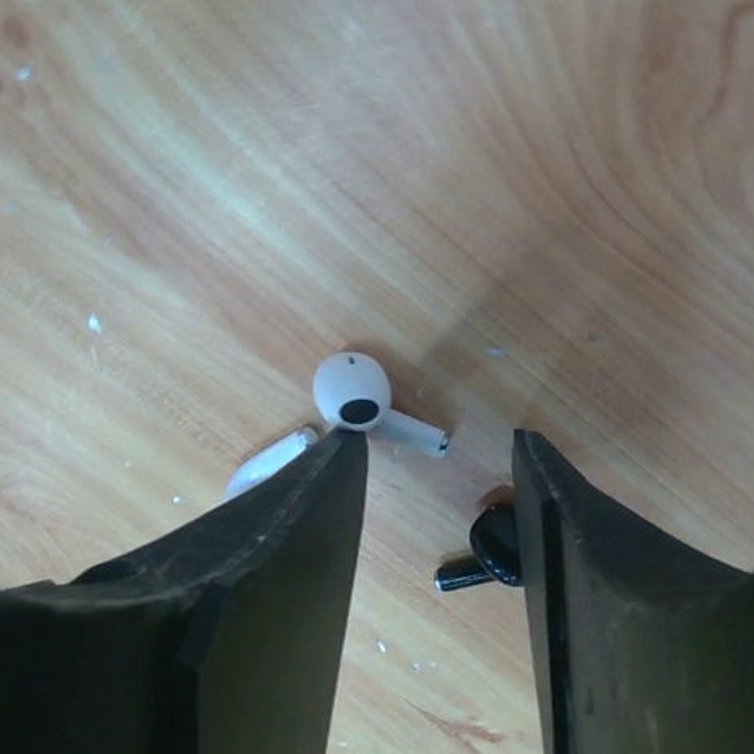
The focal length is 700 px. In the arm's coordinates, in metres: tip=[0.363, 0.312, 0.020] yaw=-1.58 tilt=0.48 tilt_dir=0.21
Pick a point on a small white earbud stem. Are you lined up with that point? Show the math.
Small white earbud stem: pixel (402, 428)
Where the gripper would land: (443, 437)
Gap right in the image ≈ -0.009 m
Gap up in the image ≈ 0.002 m
Image right, in the arm's axes = (cos(yaw), sin(yaw)) = (cos(-1.58), sin(-1.58)) = (-0.009, -1.000)
Image up, in the arm's axes = (-sin(yaw), cos(yaw)) = (1.000, -0.009)
Move = gap right * image right + gap up * image up = -0.009 * (-0.009, -1.000) + 0.002 * (1.000, -0.009) = (0.002, 0.009) m
Goal = tip + move = (0.363, 0.312) + (0.002, 0.009) = (0.365, 0.321) m
Length of the move = sqrt(0.002^2 + 0.009^2) = 0.009 m
Lined up (within 0.02 m)? 0.009 < 0.02, so yes
